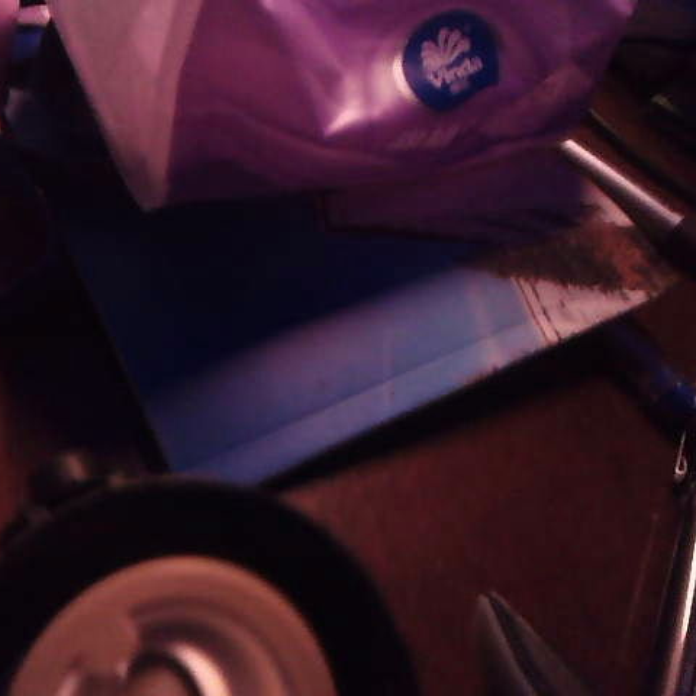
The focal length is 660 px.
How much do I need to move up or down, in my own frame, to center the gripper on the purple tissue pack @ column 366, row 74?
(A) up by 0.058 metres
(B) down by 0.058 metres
(A)
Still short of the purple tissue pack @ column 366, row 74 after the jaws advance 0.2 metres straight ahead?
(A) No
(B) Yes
(A)
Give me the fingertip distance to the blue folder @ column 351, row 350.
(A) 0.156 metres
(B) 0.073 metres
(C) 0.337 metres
(B)
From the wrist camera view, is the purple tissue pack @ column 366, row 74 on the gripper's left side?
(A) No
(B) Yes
(A)
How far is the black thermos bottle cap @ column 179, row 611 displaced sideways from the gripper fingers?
Left by 0.004 metres
